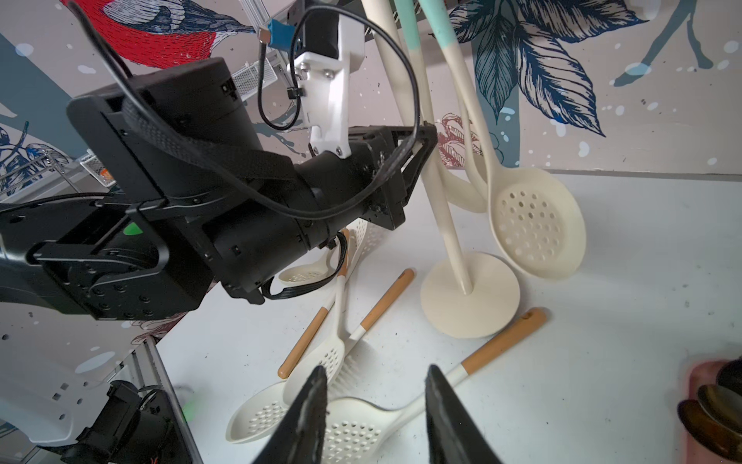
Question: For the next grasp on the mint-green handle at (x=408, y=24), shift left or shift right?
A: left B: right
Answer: B

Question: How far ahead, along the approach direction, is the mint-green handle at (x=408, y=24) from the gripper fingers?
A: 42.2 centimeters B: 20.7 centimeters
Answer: B

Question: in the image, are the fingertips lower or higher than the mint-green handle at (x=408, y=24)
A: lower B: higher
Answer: A

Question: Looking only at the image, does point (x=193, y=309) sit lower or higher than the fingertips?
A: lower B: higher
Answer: B

